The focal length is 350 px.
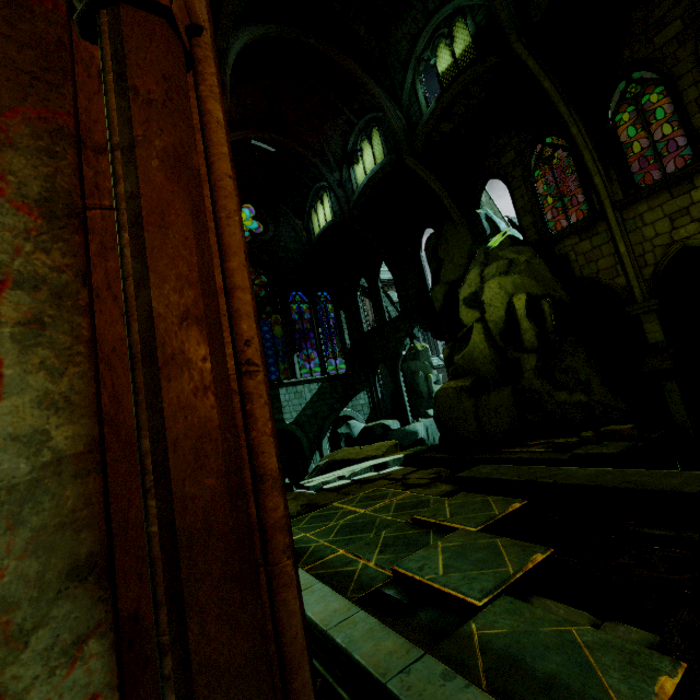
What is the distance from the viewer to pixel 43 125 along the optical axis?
75cm

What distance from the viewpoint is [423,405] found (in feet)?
89.6

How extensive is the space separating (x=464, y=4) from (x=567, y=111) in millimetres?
6297

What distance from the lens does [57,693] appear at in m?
0.56

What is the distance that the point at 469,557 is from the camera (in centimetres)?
350

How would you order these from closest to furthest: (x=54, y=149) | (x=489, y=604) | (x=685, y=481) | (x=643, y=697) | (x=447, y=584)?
(x=54, y=149) → (x=643, y=697) → (x=489, y=604) → (x=447, y=584) → (x=685, y=481)

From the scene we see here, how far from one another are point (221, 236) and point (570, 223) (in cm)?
1738

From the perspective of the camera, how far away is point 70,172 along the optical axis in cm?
75

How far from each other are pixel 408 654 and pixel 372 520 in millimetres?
3863

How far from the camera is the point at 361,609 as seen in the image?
94.1 inches

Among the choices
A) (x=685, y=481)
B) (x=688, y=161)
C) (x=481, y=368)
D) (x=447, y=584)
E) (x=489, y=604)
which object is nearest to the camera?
(x=489, y=604)

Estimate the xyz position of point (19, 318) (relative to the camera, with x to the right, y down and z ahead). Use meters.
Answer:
(-0.61, -0.06, 0.65)

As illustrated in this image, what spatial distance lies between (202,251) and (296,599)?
104 cm

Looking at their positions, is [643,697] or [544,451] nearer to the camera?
[643,697]

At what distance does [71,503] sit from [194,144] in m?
1.02

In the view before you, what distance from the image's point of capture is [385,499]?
6633mm

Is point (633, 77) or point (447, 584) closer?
point (447, 584)

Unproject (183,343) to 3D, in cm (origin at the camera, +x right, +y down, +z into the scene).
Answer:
(-42, -2, 88)

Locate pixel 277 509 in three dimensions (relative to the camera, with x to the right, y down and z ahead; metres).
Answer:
(-0.22, 0.47, 1.04)

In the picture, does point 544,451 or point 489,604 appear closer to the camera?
point 489,604

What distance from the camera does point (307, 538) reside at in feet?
17.3

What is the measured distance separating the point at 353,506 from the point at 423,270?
17.8 m

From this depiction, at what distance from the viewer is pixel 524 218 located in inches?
634
